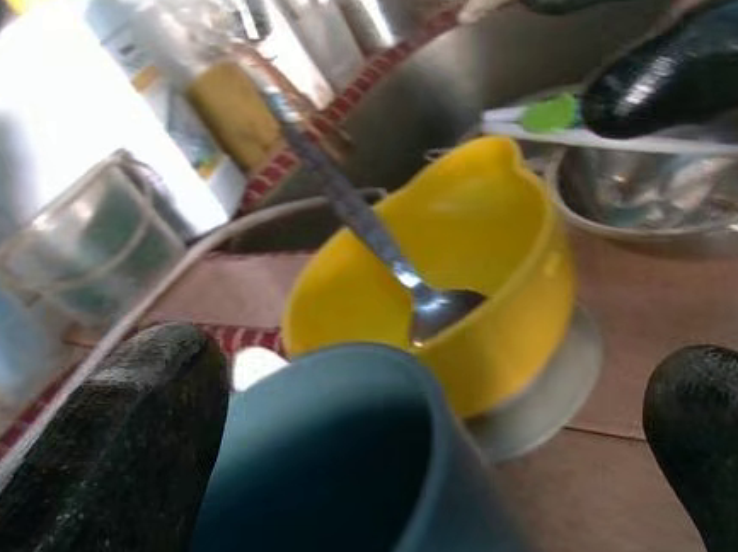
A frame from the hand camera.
- sensor-to-spot at pixel x=708, y=196 distance: 272 mm
- camera range to the spot at pixel x=520, y=396: 234 mm
- the spot at pixel x=126, y=169–the spot at pixel x=708, y=196 distance: 410 mm
- greater camera distance (the spot at pixel x=360, y=288, the spot at pixel x=126, y=169): the spot at pixel x=126, y=169
- distant one of the spot at pixel x=662, y=241, the spot at pixel x=438, y=339: the spot at pixel x=662, y=241
